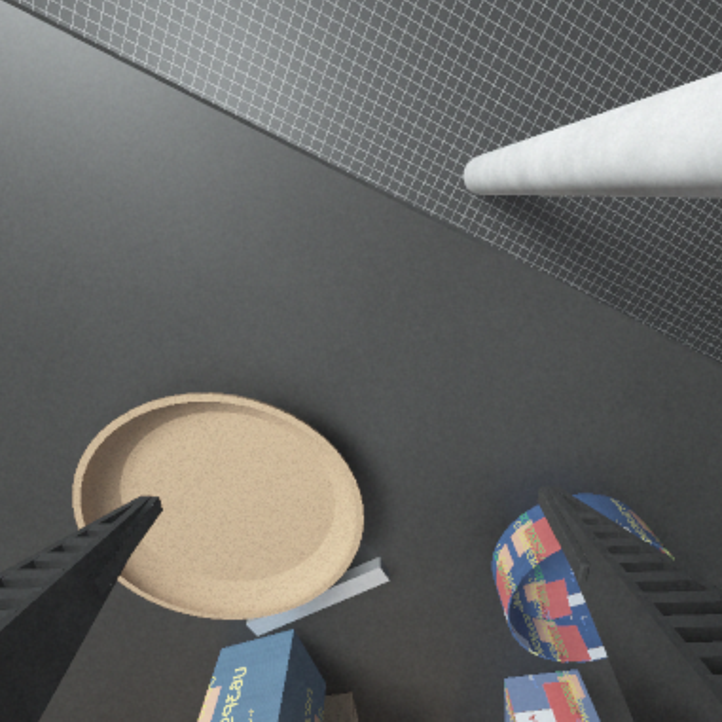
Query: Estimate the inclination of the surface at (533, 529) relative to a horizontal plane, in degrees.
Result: 89 degrees
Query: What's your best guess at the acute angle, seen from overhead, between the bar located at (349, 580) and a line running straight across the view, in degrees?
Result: 29 degrees
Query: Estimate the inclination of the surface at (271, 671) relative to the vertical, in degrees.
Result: 0 degrees
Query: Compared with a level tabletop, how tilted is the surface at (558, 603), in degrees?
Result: 0 degrees
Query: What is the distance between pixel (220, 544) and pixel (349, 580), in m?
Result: 0.083 metres
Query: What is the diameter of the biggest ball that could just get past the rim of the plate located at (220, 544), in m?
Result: 0.149 metres
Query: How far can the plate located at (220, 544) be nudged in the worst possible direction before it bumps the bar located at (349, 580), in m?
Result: 0.009 metres
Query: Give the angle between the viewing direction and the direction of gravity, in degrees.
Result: 22 degrees
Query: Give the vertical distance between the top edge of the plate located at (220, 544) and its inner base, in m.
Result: 0.013 metres
